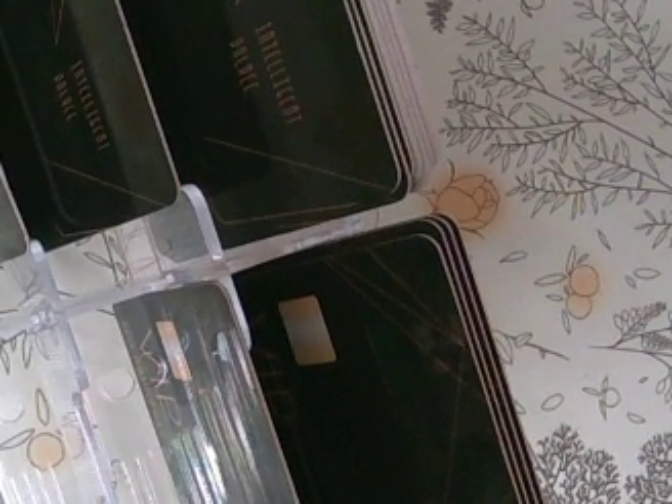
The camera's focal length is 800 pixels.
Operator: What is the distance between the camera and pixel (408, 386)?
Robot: Approximately 117 millimeters
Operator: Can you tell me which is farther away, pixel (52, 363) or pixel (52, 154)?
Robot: Pixel (52, 363)
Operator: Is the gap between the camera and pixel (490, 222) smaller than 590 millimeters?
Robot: Yes
